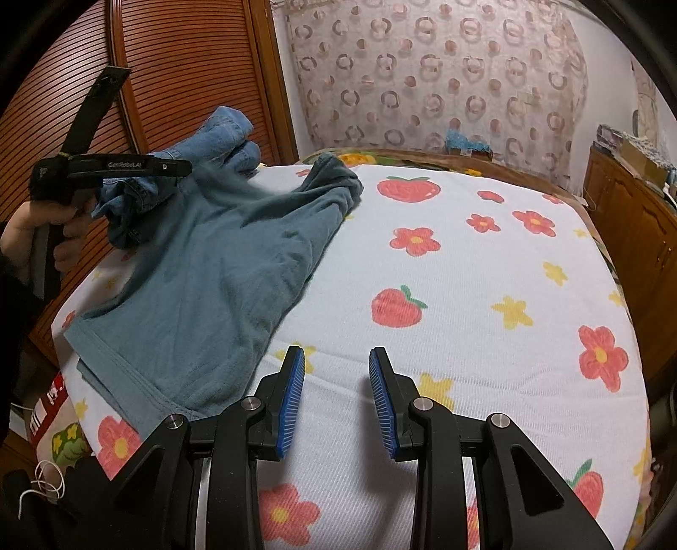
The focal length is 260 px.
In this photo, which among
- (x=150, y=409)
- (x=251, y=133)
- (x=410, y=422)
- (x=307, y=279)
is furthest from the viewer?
(x=251, y=133)

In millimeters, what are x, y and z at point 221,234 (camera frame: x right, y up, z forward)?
(-123, 60, 260)

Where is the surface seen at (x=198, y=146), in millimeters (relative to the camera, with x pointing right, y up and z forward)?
(-192, 200, 292)

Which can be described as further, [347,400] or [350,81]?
[350,81]

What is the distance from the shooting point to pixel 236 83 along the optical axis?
0.841 metres

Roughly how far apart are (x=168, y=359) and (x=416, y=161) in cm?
128.1

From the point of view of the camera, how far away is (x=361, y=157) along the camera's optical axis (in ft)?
3.973

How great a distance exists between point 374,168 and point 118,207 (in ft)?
1.187

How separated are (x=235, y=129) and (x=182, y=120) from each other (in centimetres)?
65.5

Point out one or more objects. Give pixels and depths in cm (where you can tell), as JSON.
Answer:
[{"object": "white fruit-and-flower bed sheet", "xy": [465, 296], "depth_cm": 16.7}, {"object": "wooden slatted doors", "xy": [177, 76]}]

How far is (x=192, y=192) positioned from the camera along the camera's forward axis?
311mm

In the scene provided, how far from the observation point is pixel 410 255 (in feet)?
0.675

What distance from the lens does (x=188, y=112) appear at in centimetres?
70.6

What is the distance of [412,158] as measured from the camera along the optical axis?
116.2cm

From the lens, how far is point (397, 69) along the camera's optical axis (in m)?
1.338

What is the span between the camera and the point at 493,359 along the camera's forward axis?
0.130 meters

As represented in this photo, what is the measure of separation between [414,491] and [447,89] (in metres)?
2.028

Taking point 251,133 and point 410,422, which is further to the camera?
point 251,133
